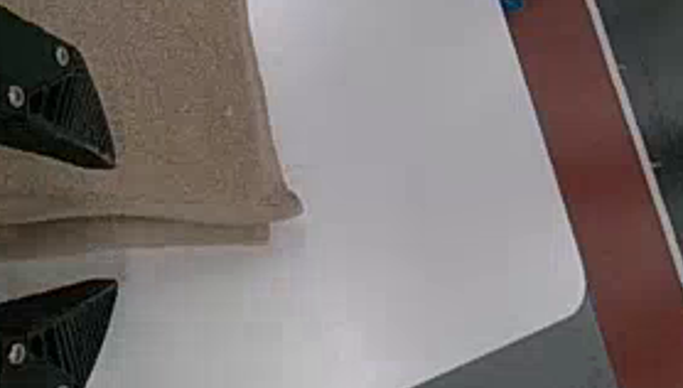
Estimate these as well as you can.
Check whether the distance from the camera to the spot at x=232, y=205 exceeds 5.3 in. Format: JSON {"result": true}
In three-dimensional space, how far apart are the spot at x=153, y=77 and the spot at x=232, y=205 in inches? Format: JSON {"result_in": 2.8}
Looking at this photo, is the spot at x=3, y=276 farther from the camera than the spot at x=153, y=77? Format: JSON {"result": false}
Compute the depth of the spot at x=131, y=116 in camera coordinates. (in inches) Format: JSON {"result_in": 9.4}
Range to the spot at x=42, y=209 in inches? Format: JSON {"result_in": 8.0}
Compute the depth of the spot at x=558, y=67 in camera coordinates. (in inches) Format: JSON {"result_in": 96.4}
